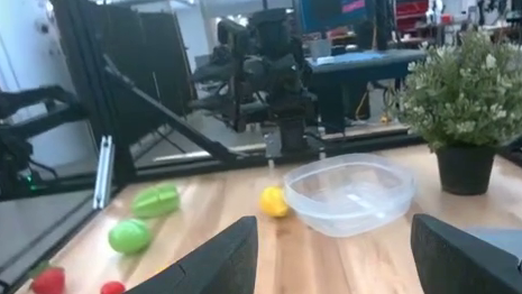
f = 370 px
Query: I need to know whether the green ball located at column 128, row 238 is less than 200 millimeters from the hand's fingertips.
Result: no
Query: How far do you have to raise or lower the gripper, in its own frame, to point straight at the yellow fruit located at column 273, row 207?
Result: down: 182 millimeters
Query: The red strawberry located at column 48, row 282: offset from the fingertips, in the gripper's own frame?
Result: left: 297 millimeters; down: 211 millimeters; forward: 240 millimeters
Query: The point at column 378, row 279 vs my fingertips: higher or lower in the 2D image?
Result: lower
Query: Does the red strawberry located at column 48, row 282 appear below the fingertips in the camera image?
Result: yes
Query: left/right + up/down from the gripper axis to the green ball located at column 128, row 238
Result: left: 236 millimeters; down: 198 millimeters
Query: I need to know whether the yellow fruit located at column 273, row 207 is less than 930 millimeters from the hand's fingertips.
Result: yes
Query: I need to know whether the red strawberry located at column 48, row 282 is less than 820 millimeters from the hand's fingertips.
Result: yes
